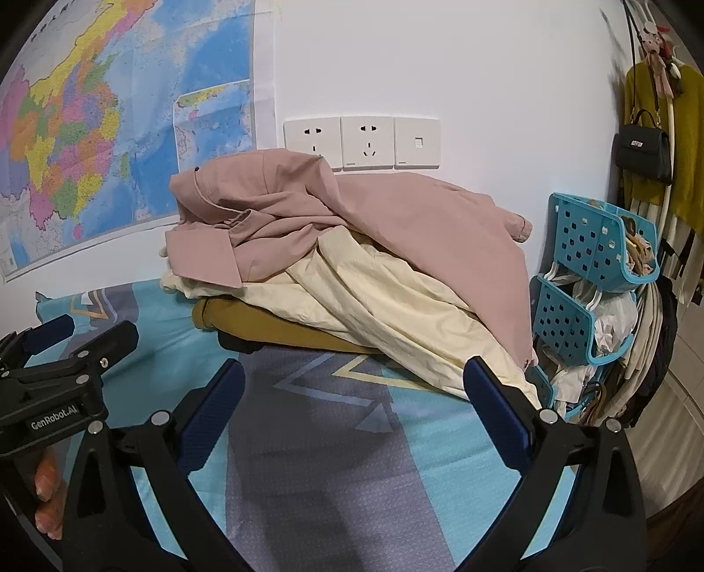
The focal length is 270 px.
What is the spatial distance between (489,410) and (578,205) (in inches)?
23.79

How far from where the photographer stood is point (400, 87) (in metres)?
0.35

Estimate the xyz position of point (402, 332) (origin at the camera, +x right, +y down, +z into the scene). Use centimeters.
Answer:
(4.5, 4.0, 23.6)

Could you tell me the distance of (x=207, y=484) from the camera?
0.17 meters

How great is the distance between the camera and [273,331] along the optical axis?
29.8cm

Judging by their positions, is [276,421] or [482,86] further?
[482,86]

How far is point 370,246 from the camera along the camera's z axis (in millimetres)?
279

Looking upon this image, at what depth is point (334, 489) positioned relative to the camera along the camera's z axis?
7.09 inches

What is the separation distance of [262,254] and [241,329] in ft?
0.30

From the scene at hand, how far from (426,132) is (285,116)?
23.2 cm

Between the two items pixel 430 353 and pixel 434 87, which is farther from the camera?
pixel 434 87

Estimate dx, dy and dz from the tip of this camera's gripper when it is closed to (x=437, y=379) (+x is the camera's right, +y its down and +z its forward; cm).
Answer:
(7.8, 4.9, 10.4)

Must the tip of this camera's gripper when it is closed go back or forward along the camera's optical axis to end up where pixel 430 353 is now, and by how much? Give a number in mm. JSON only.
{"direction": "forward", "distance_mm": 98}

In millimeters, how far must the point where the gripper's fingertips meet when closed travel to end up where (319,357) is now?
197

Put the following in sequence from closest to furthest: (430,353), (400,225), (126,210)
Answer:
(430,353)
(400,225)
(126,210)

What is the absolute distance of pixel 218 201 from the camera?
11.63 inches

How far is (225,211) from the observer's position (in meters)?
0.30

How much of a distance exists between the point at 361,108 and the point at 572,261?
1.785 ft

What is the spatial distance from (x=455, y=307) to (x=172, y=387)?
1.134ft

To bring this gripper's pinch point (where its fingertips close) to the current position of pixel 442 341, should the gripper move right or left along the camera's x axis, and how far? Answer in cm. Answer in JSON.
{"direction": "right", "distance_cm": 8.1}

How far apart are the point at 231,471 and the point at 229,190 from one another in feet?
1.02

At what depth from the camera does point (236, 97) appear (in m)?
0.31

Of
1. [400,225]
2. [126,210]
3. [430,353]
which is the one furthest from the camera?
[126,210]

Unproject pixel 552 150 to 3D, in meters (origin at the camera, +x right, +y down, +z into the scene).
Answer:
(0.461, -0.315, 0.434)

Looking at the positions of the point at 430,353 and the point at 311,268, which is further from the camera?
the point at 311,268

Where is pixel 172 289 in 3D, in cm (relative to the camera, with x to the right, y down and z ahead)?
(-26.9, 0.3, 33.8)

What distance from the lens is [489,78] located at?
0.35 m
